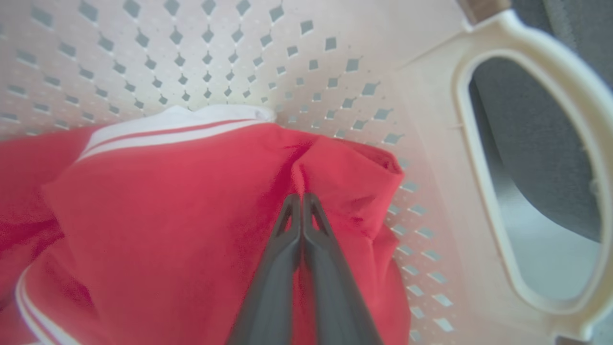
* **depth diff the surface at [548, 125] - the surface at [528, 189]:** -0.035 metres.
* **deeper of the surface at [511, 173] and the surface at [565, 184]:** The surface at [511, 173].
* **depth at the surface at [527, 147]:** 0.201 metres.
